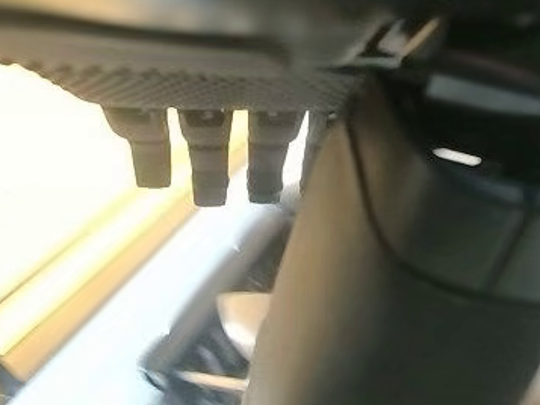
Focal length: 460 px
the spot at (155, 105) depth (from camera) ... 8.5 cm
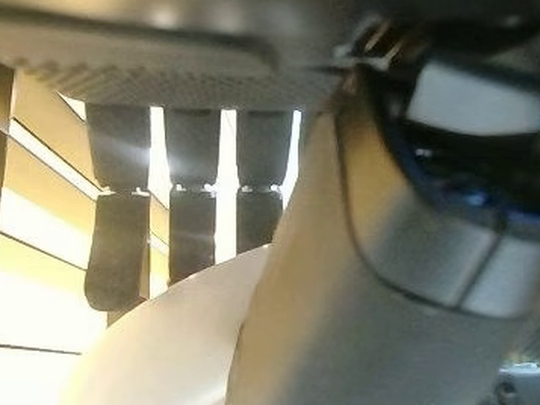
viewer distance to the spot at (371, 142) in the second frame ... 5.9 cm
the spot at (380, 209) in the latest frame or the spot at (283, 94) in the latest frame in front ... The spot at (380, 209) in the latest frame
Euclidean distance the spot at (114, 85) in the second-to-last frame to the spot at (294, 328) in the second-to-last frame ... 5.0 cm
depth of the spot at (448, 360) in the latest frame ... 6.2 cm
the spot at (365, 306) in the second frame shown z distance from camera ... 6.1 cm
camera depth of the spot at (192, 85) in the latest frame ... 7.8 cm
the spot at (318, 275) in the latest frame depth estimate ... 6.6 cm
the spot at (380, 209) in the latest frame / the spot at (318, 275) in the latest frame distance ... 1.5 cm
